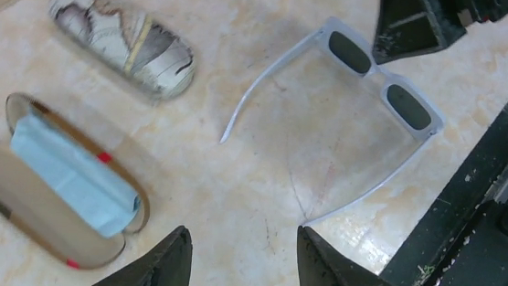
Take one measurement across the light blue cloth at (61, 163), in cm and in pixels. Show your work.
True span ~ 13.3 cm
Edges: (17, 124), (129, 222)
Span in the image = sqrt((129 - 17)**2 + (222 - 124)**2) = 149 px
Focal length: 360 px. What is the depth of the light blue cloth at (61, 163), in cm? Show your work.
Depth = focal length * true span / span in the image = 360 * 13.3 / 149 = 32.1 cm
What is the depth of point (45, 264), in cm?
31.1
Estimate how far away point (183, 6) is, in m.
0.38
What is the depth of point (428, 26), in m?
0.22
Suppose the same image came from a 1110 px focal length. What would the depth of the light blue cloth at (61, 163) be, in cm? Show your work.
Depth = focal length * true span / span in the image = 1110 * 13.3 / 149 = 99.1 cm
